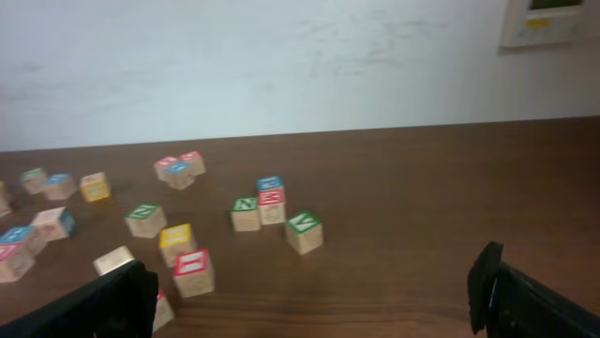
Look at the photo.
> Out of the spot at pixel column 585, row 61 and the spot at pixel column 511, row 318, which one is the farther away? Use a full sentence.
Comparing how far the spot at pixel column 585, row 61 and the spot at pixel column 511, row 318 are from the camera, the farther is the spot at pixel column 585, row 61.
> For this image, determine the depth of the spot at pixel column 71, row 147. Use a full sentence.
The spot at pixel column 71, row 147 has a depth from the camera of 0.668 m.
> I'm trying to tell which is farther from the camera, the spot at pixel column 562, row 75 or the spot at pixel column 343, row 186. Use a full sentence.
From the camera's viewpoint, the farther of the spot at pixel column 562, row 75 and the spot at pixel column 343, row 186 is the spot at pixel column 562, row 75.
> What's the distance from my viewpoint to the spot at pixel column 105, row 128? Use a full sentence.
As far as I can tell, the spot at pixel column 105, row 128 is 0.644 m from the camera.
